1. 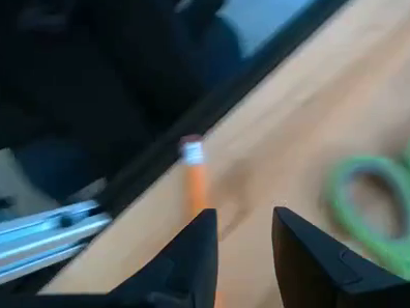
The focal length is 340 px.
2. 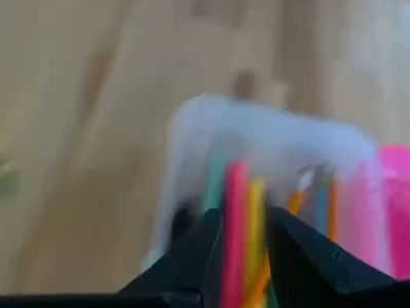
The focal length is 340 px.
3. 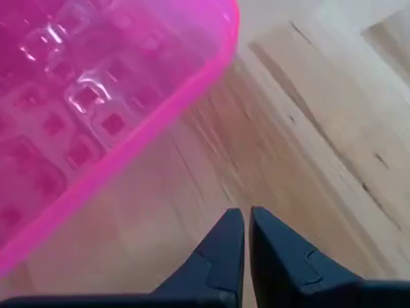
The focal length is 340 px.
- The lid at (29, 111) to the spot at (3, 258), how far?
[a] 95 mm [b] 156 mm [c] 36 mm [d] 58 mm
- d
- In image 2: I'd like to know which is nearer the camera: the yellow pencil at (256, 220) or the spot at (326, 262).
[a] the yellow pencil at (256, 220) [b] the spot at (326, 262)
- b
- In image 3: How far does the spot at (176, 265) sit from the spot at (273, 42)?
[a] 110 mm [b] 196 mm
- a
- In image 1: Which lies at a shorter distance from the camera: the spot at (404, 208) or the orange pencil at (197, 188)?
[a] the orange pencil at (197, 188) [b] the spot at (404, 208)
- b
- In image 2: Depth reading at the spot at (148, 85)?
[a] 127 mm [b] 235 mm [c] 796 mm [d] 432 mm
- b
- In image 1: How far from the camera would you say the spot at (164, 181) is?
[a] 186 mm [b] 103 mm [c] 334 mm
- a
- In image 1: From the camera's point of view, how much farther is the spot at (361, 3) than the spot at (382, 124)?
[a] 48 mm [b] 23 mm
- a
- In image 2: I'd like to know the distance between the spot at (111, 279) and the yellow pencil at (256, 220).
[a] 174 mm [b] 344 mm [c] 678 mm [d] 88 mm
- d
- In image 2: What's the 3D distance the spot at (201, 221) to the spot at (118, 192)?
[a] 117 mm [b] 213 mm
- a
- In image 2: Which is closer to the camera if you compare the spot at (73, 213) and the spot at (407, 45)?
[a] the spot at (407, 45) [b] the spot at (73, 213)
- b
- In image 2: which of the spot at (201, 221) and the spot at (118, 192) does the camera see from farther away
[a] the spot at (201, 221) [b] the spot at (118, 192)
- b
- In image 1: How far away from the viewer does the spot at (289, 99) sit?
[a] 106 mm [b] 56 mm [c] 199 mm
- c
